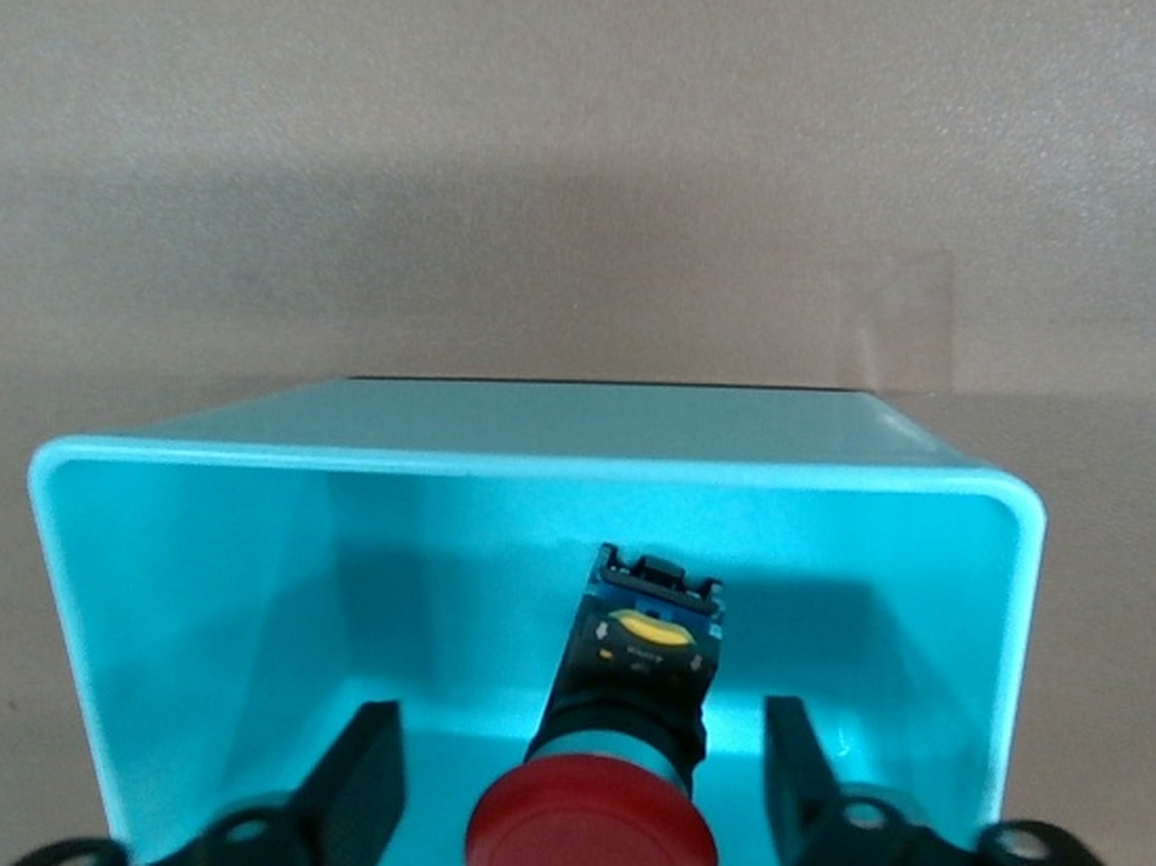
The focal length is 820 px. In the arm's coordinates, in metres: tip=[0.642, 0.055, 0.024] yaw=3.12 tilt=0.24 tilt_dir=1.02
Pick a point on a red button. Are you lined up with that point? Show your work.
Red button: pixel (592, 850)
Where the gripper would land: (610, 640)
Gap right in the image ≈ 0.010 m (as if seen from straight overhead; perspective puts the point's pixel left of the landing spot)
Gap up in the image ≈ 0.015 m (as if seen from straight overhead; perspective puts the point's pixel below the landing spot)
Image right, in the arm's axes = (cos(yaw), sin(yaw)) = (cos(3.12), sin(3.12)) = (-1.000, 0.022)
Image up, in the arm's axes = (-sin(yaw), cos(yaw)) = (-0.022, -1.000)
Move = gap right · image right + gap up · image up = 0.010 · (-1.000, 0.022) + 0.015 · (-0.022, -1.000) = (-0.010, -0.015) m
Target = tip + move = (0.642, 0.055) + (-0.010, -0.015) = (0.632, 0.040) m
Distance to move = √((-0.010)² + (-0.015)²) = 0.018 m
Lined up (within 0.02 m)? 0.018 < 0.02, so yes
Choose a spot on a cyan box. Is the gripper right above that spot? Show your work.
Cyan box: pixel (527, 456)
Where the gripper would land: (610, 640)
Gap right in the image ≈ 0.000 m
Gap up in the image ≈ 0.071 m
Image right, in the arm's axes = (cos(yaw), sin(yaw)) = (cos(3.12), sin(3.12)) = (-1.000, 0.022)
Image up, in the arm's axes = (-sin(yaw), cos(yaw)) = (-0.022, -1.000)
Move = gap right · image right + gap up · image up = 0.000 · (-1.000, 0.022) + 0.071 · (-0.022, -1.000) = (-0.002, -0.071) m
Target = tip + move = (0.642, 0.055) + (-0.002, -0.071) = (0.640, -0.016) m
Distance to move = √((-0.002)² + (-0.071)²) = 0.071 m
Lined up (within 0.02 m)? 0.071 ≥ 0.02, so no
